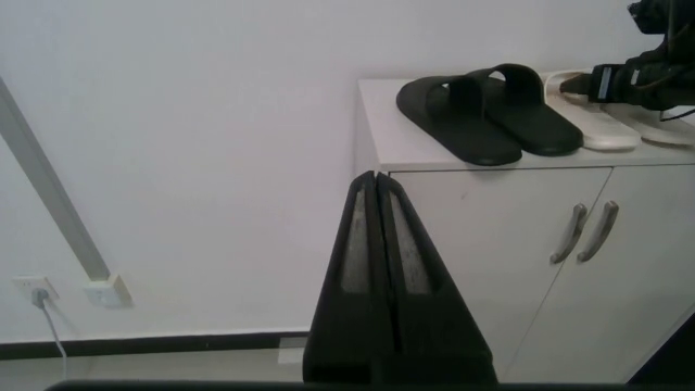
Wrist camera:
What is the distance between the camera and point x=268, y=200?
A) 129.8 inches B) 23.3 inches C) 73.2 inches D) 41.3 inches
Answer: B
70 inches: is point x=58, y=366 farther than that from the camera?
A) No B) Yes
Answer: A
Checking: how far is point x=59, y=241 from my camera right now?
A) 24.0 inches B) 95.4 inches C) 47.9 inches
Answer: A
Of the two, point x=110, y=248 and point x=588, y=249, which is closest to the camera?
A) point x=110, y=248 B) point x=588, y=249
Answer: B
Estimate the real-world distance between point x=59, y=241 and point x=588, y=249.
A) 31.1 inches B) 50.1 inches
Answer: A
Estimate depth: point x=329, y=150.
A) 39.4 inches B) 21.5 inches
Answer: B
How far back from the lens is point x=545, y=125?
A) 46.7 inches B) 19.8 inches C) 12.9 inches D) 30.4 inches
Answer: C
